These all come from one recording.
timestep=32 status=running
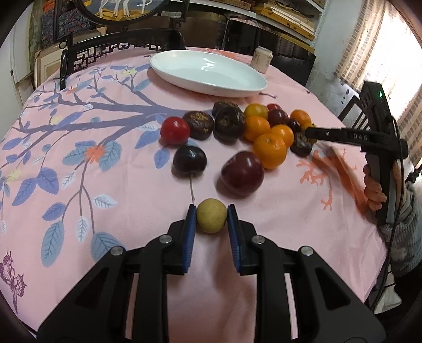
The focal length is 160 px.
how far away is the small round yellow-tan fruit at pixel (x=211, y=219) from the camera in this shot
Approximately 10.7 cm.

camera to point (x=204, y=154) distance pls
Approximately 15.1 cm.

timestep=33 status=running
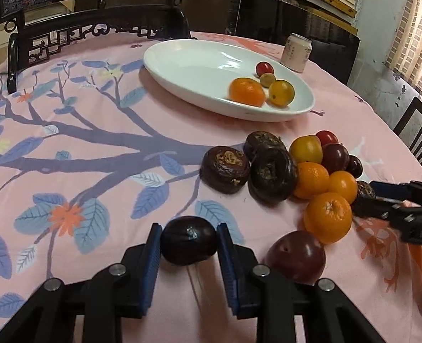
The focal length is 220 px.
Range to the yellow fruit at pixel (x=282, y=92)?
Approximately 27.8 cm.

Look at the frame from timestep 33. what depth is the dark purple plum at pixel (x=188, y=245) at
Approximately 10.6 cm.

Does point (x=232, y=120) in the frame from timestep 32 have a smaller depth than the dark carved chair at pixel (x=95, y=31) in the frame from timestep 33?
Yes.

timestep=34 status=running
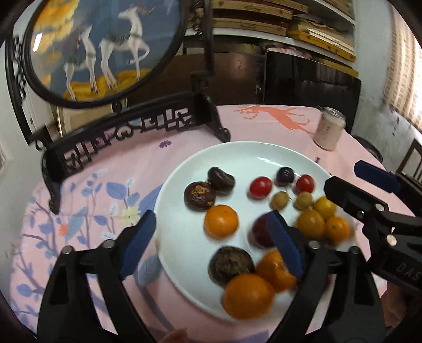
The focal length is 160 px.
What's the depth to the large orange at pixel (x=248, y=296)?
Approximately 8.6 cm.

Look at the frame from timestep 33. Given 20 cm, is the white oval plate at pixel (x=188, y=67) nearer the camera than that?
No.

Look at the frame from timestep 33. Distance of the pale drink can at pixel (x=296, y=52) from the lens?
Approximately 43.8 cm.

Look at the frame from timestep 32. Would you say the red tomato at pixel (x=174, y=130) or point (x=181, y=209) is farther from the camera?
The red tomato at pixel (x=174, y=130).

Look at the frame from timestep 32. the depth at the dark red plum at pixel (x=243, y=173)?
Approximately 13.2 cm.

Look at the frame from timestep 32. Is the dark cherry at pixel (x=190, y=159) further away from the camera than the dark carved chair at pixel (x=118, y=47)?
No.

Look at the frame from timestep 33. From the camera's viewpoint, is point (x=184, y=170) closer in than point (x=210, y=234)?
No.

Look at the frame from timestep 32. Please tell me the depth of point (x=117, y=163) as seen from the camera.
Approximately 14.3 cm.

